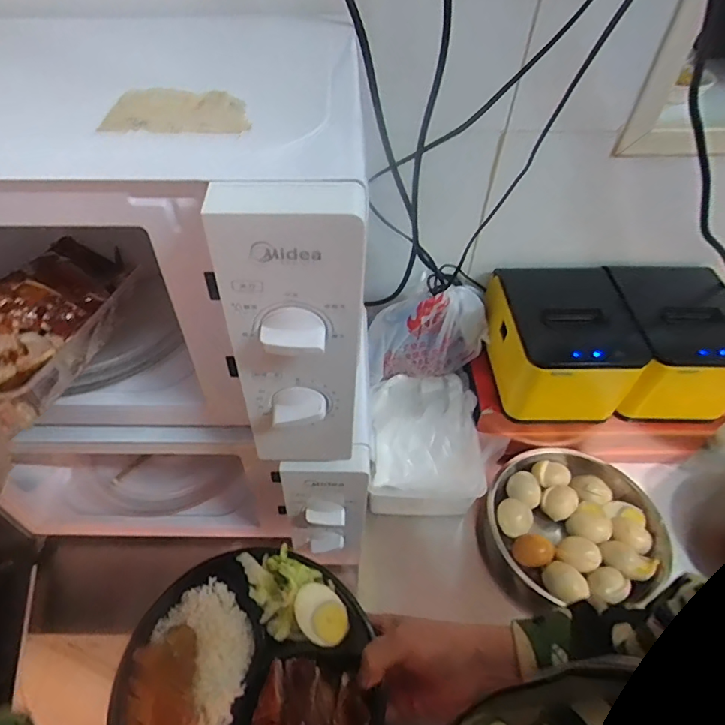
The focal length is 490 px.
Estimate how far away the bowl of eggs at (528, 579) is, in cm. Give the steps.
Endpoints: (475, 530), (669, 530)
Actual span ≈ 25.0 cm
Span in the image = 669 - 475 = 194 px
Distance = focal length × actual span / span in the image = 490 × 25.0 / 194 = 63.1 cm
